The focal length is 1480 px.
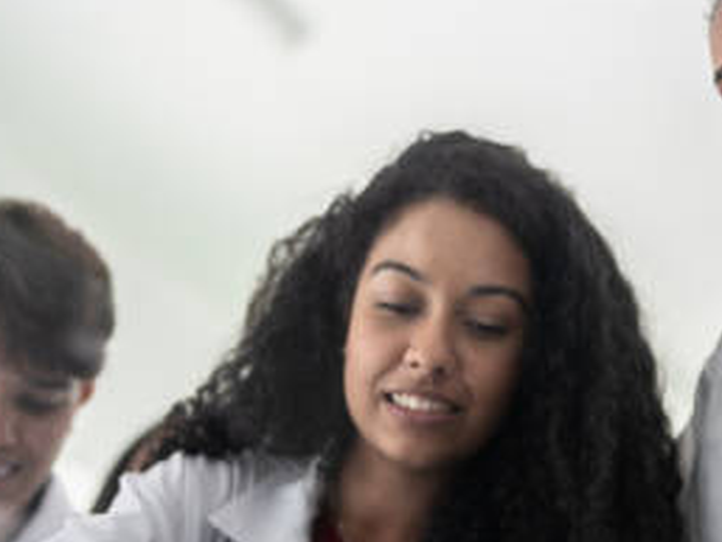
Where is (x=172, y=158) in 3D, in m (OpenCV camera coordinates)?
(-0.19, -0.12, 1.56)

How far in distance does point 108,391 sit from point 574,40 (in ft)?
1.82

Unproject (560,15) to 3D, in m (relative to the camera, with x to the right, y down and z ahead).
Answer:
(0.19, -0.25, 1.42)

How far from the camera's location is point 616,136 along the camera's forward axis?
1.33 metres

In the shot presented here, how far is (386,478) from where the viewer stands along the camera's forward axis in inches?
46.5

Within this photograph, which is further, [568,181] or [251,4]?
[251,4]

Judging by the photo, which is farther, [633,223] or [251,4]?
[251,4]

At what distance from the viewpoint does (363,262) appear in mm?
1305

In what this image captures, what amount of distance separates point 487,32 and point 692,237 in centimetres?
32

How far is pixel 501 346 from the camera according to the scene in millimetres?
1127

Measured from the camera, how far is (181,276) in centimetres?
152

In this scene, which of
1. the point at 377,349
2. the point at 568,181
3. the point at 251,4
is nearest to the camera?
the point at 377,349

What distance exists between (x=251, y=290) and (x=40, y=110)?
33cm

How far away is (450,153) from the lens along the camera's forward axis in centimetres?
130

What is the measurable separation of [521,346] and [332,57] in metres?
0.48

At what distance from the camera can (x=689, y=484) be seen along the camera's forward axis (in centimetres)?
116

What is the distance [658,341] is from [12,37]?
2.49ft

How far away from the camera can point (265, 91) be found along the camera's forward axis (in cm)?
155

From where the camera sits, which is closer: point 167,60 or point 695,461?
point 695,461

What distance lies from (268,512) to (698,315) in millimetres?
410

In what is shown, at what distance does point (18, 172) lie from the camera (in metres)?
1.55

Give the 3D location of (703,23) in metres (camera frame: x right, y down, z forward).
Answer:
(0.29, -0.21, 1.23)

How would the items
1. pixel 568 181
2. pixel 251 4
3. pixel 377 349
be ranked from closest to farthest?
pixel 377 349, pixel 568 181, pixel 251 4
